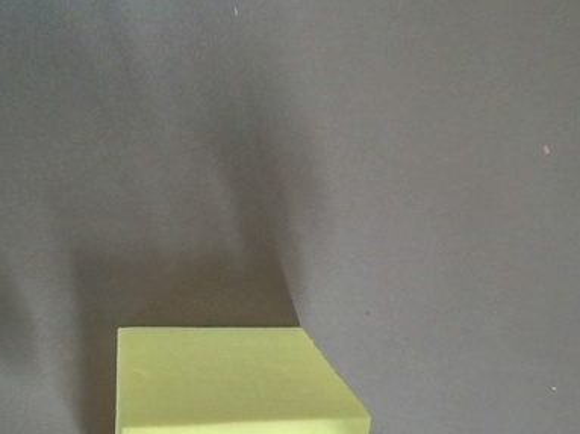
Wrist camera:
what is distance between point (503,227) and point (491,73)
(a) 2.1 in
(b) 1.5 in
(a)
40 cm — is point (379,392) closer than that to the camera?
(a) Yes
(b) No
(a)
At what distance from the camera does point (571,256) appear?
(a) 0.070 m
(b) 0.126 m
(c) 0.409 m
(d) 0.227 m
(d)
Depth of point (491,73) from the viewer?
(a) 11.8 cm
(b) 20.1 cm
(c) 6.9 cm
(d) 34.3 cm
(b)
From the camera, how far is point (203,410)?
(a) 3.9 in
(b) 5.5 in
(b)
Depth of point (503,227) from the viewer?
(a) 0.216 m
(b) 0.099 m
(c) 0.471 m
(a)
